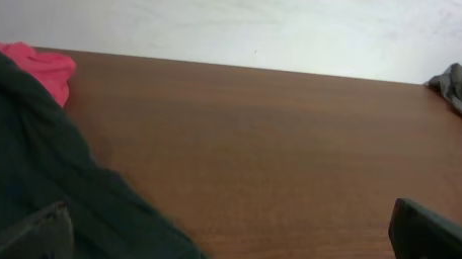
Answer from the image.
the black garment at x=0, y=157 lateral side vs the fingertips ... left
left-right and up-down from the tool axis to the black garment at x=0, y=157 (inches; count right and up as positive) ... [-8.4, -4.1]
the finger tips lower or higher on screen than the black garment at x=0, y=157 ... lower
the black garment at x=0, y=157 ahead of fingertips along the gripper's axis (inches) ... 6.9
